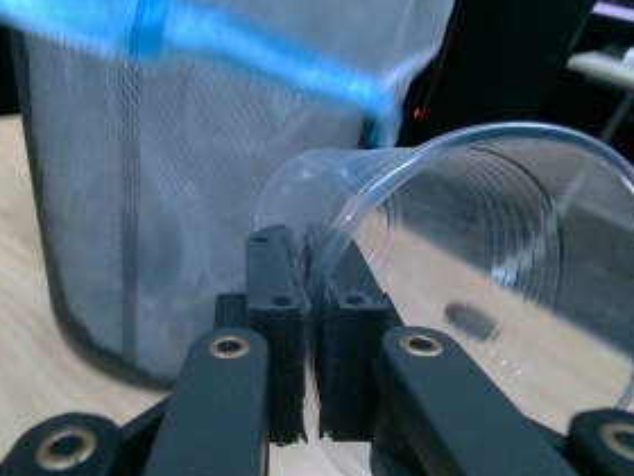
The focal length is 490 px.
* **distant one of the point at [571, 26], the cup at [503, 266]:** the point at [571, 26]
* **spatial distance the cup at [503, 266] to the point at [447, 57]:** 2.15 m
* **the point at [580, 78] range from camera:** 1.64 m
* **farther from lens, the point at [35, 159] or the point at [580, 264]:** the point at [35, 159]
